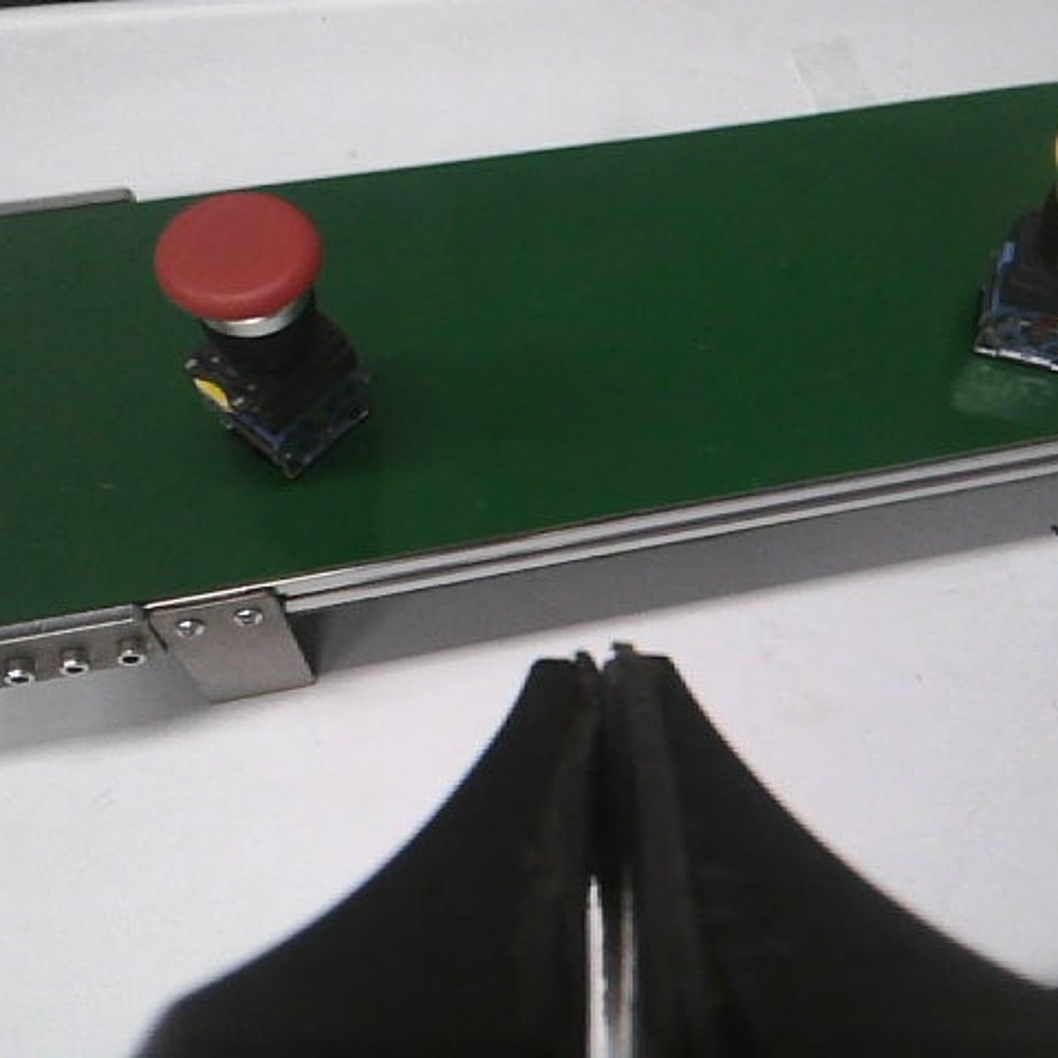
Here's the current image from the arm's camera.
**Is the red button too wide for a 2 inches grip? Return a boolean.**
False

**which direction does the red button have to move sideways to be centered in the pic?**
Right.

